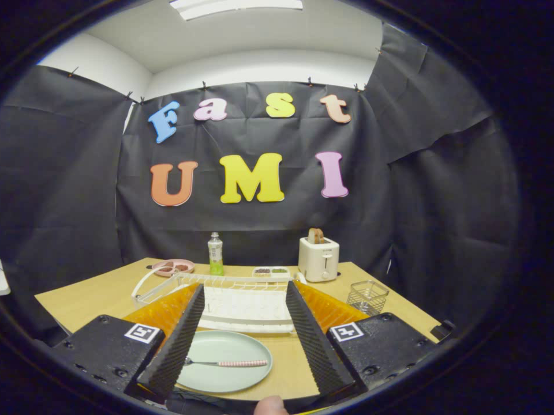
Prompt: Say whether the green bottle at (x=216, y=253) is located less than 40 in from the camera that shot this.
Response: Yes.

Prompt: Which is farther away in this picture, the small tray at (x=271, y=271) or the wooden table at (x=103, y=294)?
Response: The small tray.

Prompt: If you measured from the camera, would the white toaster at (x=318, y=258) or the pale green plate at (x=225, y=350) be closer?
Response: The pale green plate.

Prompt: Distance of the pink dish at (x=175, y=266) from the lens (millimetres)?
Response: 726 mm.

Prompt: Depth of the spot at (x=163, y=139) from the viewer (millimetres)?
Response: 967 mm.

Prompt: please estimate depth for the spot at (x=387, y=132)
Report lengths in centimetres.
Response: 97.8 cm.

